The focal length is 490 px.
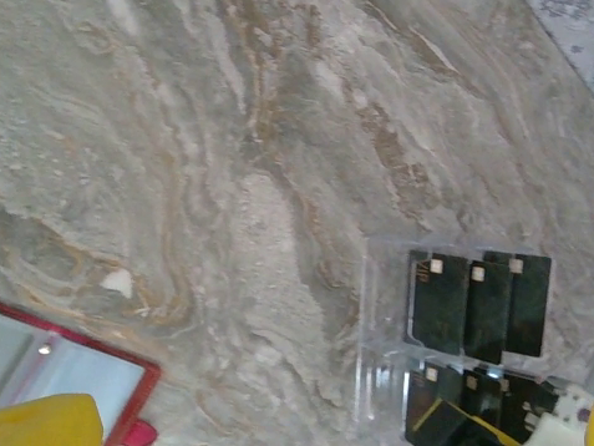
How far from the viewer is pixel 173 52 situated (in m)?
0.341

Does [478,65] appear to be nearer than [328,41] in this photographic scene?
No

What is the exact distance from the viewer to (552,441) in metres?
0.290

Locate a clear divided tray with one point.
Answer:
(380, 349)

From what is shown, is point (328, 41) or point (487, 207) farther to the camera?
point (487, 207)

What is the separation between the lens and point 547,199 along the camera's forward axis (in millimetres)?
529

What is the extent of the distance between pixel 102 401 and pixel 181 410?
0.195 feet

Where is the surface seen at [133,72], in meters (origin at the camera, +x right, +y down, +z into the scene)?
(-0.107, -0.099, 0.332)

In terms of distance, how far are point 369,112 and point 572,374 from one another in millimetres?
453

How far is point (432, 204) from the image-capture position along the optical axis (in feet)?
1.502

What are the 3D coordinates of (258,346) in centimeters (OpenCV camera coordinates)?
(-3.1, 10.1, 39.9)

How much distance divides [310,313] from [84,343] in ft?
0.570

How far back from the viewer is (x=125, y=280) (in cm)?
34.8

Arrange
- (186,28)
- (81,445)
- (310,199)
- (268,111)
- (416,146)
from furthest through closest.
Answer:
(416,146) → (310,199) → (268,111) → (186,28) → (81,445)

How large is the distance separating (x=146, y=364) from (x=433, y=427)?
0.219 metres

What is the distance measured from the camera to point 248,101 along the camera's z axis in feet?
1.206

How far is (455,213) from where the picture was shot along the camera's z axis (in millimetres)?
471

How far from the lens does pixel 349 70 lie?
40.0 cm
